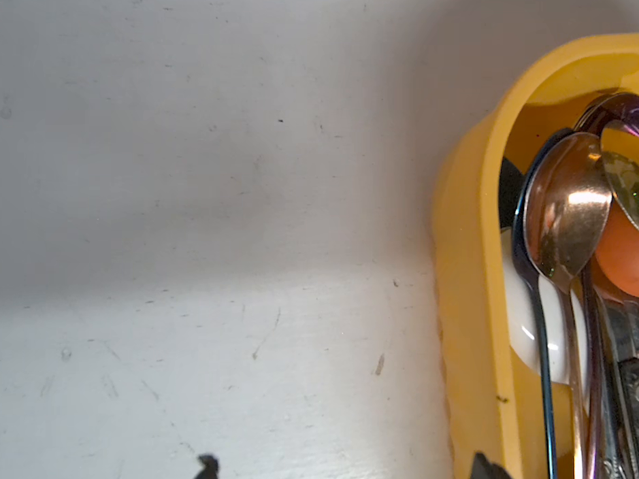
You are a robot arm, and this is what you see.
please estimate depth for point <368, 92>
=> 0.188 m
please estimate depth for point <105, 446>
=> 0.171 m
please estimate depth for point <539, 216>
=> 0.165 m
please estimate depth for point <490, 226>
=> 0.129 m
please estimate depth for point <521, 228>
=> 0.168 m
